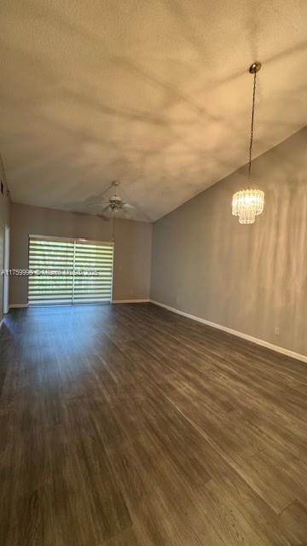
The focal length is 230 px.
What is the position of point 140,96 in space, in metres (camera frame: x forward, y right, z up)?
(2.94, -0.17, 2.25)

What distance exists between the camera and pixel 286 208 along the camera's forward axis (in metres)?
3.86

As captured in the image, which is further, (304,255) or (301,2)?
(304,255)

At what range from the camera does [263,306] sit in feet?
13.7

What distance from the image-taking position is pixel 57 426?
1921 mm

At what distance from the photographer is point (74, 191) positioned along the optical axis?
5512 mm

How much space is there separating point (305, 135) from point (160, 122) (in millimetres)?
2303

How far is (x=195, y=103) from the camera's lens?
3123 mm

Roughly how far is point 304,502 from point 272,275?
3.21 metres

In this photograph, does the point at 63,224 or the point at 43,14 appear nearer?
the point at 43,14

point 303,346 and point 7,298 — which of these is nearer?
point 303,346

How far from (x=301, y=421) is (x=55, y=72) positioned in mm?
4329

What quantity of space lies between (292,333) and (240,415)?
7.01 ft

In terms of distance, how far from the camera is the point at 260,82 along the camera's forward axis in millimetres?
2848

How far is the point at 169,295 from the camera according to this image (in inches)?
274

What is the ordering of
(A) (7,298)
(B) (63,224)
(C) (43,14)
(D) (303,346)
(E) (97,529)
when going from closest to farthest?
(E) (97,529) → (C) (43,14) → (D) (303,346) → (A) (7,298) → (B) (63,224)

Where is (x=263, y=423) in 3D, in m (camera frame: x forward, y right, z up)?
(2.07, 0.98, -1.35)

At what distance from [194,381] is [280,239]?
2787mm

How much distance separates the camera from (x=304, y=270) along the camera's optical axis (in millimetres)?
3592

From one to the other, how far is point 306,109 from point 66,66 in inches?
128

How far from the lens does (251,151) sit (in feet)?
14.0

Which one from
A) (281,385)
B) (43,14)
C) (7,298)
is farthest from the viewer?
(7,298)

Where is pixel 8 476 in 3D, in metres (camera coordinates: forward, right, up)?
(1.45, -0.91, -1.28)
